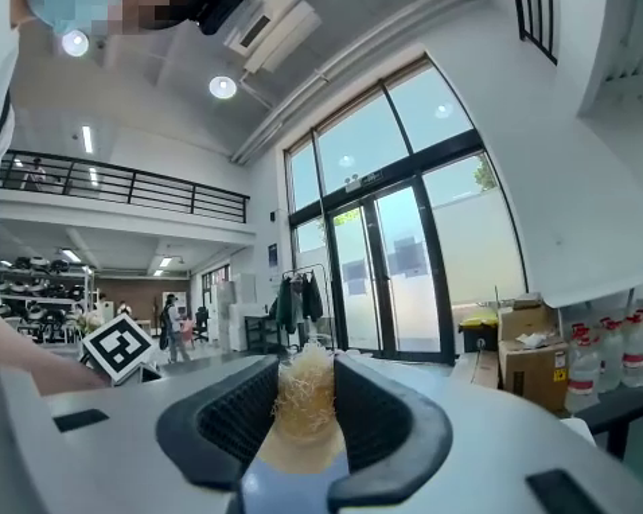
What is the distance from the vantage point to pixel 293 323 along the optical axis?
3122 millimetres

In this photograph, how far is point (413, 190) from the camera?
251.3cm

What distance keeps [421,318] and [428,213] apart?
130.3 centimetres

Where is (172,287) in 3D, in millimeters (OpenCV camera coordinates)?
(-4905, 1025, 5706)

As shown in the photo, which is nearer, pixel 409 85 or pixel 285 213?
pixel 409 85

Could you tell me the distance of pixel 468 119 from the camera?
1.964 meters

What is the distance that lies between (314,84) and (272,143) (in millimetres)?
1613

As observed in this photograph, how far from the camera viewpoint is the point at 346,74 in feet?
9.444

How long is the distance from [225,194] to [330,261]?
2915 mm

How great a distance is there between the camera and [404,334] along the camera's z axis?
2477 mm

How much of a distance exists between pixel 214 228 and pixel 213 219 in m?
0.166

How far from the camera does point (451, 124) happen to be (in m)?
2.148

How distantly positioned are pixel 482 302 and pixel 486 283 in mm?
208

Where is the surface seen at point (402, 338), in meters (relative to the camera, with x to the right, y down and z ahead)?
(1.073, 1.062, 2.480)

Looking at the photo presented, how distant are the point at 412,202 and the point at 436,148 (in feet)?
2.569

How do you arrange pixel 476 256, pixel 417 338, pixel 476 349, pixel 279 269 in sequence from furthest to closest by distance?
pixel 279 269
pixel 417 338
pixel 476 256
pixel 476 349

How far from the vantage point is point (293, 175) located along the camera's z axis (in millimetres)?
4141

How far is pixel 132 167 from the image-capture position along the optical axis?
274.4cm

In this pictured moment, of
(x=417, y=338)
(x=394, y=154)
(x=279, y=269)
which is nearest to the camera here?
(x=417, y=338)

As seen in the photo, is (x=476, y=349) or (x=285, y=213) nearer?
(x=476, y=349)

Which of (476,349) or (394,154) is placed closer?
(476,349)

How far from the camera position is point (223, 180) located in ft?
13.966

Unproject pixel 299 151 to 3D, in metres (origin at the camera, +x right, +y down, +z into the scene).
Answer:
(-0.461, -2.297, 4.081)
